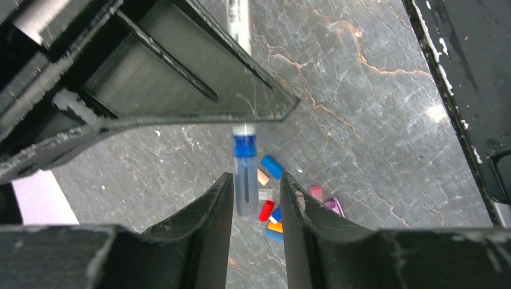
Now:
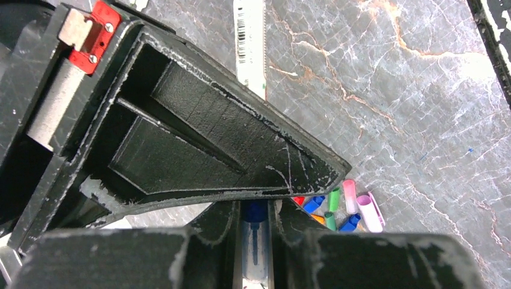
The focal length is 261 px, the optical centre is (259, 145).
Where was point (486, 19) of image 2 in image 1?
[428, 44]
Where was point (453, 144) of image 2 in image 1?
[407, 151]
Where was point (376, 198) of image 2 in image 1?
[341, 204]
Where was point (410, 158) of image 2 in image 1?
[371, 164]
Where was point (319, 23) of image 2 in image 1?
[293, 39]
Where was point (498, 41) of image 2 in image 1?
[437, 63]
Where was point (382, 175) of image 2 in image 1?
[347, 181]
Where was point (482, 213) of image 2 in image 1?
[433, 216]
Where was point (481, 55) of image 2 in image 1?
[425, 73]
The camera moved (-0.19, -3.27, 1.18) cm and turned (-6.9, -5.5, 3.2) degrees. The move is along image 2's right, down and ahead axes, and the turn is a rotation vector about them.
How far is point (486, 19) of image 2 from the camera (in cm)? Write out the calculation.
Same point in image 1: (428, 44)
Lens distortion: small
Corrected for the turn = (428, 44) rotated by (6.9, 5.5, -3.2) degrees = (470, -15)
Disparity in y = -15 − 19 = -34 px
Pixels from centre = -15 − 145 = -160 px
Depth = (focal length × move down − pixels from centre × move ahead) ÷ disparity = (261 × (-3.27) − (-160) × 1.18) ÷ (-34) = (-853.47 − (-188.8)) ÷ (-34) = -664.67 ÷ (-34) = 19.5 cm
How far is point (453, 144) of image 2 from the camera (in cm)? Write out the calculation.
Same point in image 1: (407, 151)
Lens distortion: small
Corrected for the turn = (407, 151) rotated by (6.9, 5.5, -3.2) degrees = (442, 109)
Disparity in y = 109 − 144 = -35 px
Pixels from centre = 109 − 145 = -36 px
Depth = (focal length × move down − pixels from centre × move ahead) ÷ disparity = (261 × (-3.27) − (-36) × 1.18) ÷ (-35) = (-853.47 − (-42.48)) ÷ (-35) = -810.99 ÷ (-35) = 23.2 cm
